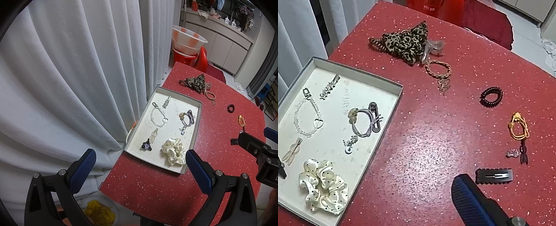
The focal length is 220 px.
What's the z-distance of the shallow grey tray at pixel (282, 121) from the camera? No need to be exact.
15 in
What's the z-distance of the leopard scrunchie at pixel (406, 40) from the camera? No need to be exact.
18 in
What's the z-distance of the cream polka-dot scrunchie at pixel (324, 185) from the camera? No need to be exact.
12 in
